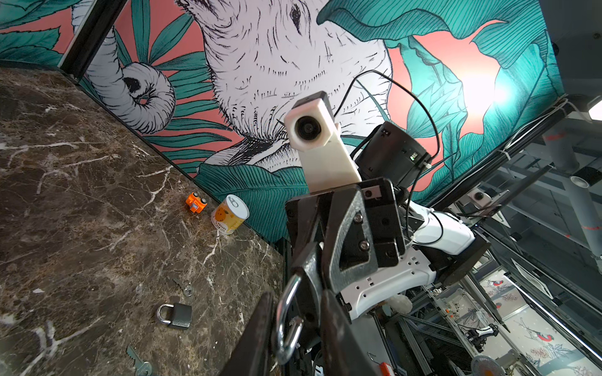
(1) Judging by the image, how wide do you think the can seen at x=230, y=213 is?
A) 47 mm
B) 92 mm
Solution: B)
(2) What's the distance from my viewpoint to the padlock seen at x=180, y=316?
A) 538 mm
B) 323 mm
Solution: B)
(3) So how long's the padlock seen at x=180, y=316?
A) 12 mm
B) 106 mm
C) 25 mm
D) 51 mm
Solution: D)
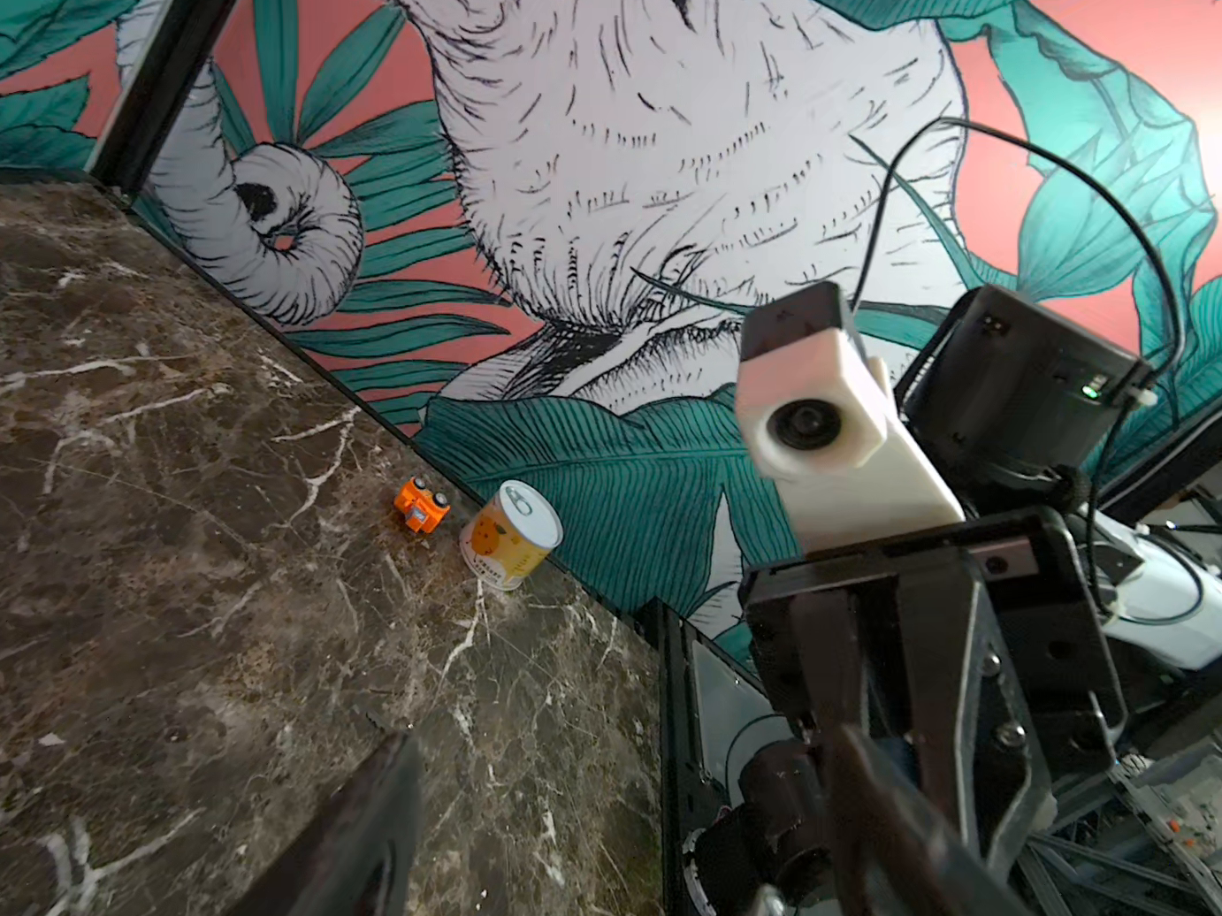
(4) What's the distance from my viewpoint to the can?
A) 753 mm
B) 265 mm
C) 376 mm
D) 532 mm
Solution: D)
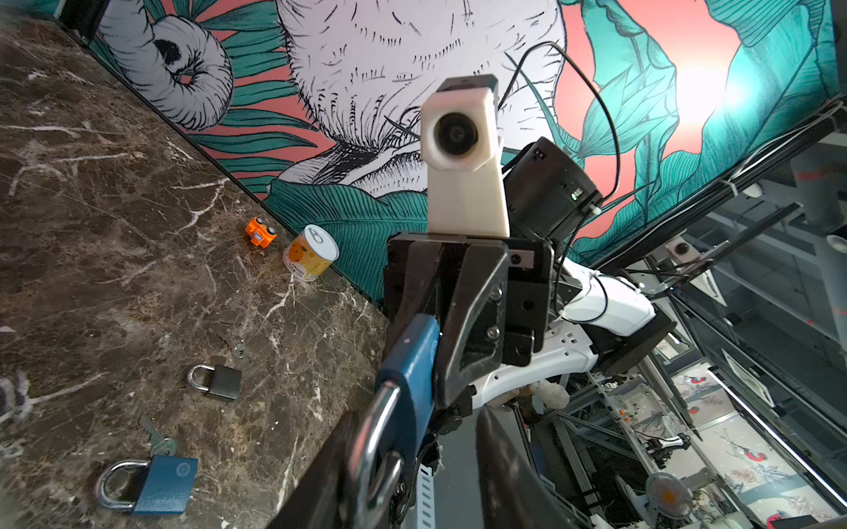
(5) What's the distance from my viewpoint to the blue metal padlock seen at x=172, y=472?
A) 247 mm
B) 468 mm
C) 130 mm
Solution: A)
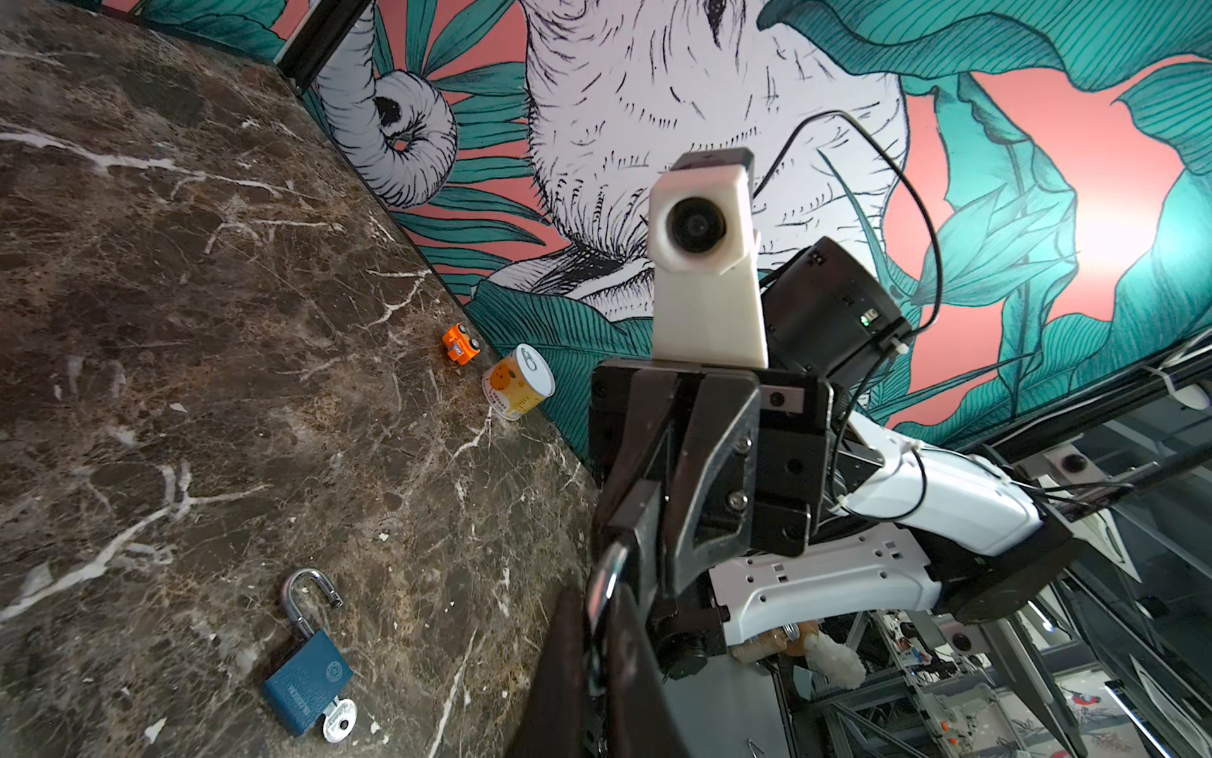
(6) What's the distance from my viewpoint to the can?
A) 1931 mm
B) 532 mm
C) 1014 mm
D) 280 mm
Solution: B)
